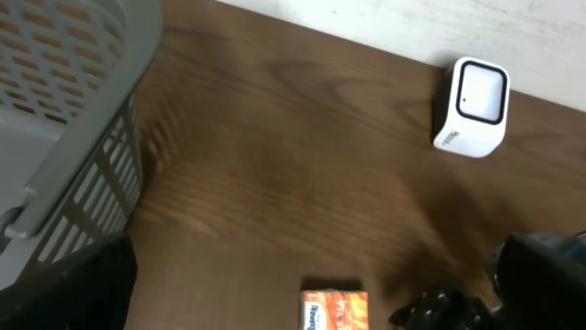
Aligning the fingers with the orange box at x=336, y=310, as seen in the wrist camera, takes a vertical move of 28.8 cm down.
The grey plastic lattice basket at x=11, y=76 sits 41.9 cm from the gripper's fingertips.
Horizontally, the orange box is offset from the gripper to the right.
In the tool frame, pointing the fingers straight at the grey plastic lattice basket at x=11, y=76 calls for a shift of 30.1 cm left and 5.6 cm down.
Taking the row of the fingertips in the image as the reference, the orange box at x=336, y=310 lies below it.
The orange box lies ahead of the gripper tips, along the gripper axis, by 20.2 cm.
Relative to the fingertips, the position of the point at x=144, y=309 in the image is lower.
